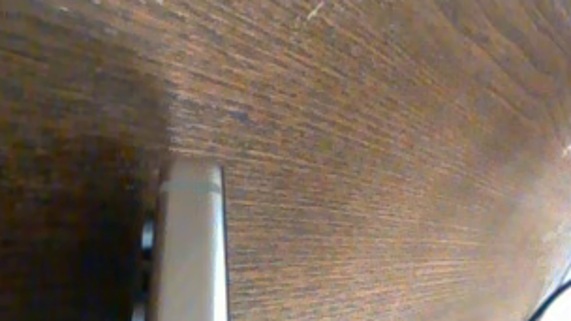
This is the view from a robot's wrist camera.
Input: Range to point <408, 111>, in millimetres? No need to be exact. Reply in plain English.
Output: Roughly 138 millimetres.
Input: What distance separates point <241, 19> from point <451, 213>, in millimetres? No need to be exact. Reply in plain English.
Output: Looks like 133 millimetres.
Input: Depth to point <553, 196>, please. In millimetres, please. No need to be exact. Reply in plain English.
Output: Around 326 millimetres.
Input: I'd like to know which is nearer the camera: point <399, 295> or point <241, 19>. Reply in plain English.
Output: Point <241, 19>.
